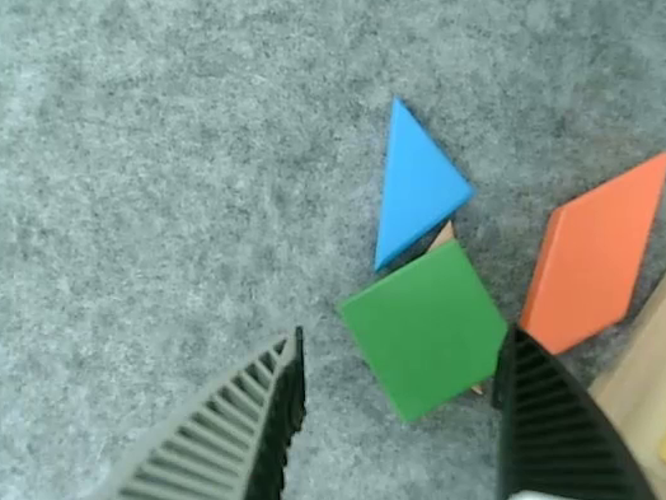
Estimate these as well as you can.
Jaw opening for the orange parallelogram? Answer in centimetres. -> 2.4
Quick question, how long is the orange parallelogram? Answer in centimetres. -> 4.4
Quick one: depth of the green square? Answer in centimetres. -> 13.4
